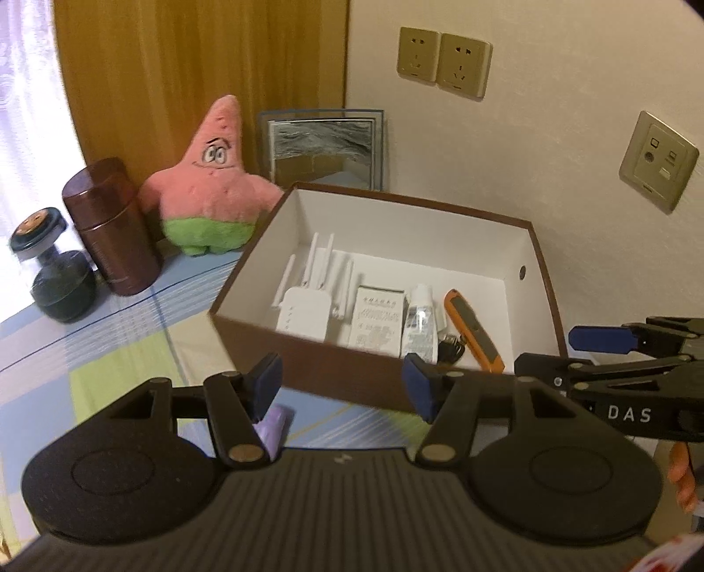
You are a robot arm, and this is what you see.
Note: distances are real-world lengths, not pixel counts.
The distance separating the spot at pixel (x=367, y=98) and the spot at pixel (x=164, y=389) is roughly 60.7 centimetres.
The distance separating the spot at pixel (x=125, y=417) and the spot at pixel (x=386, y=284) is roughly 41.4 centimetres.
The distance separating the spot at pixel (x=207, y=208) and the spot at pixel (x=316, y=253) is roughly 17.8 centimetres.
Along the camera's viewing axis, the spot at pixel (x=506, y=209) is 43.0 centimetres out.
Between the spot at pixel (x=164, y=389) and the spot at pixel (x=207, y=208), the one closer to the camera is the spot at pixel (x=164, y=389).
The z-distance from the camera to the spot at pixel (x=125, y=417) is 6.9 centimetres.
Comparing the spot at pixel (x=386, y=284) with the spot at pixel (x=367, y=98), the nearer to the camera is the spot at pixel (x=386, y=284).
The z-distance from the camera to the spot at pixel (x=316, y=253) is 50.2 centimetres.
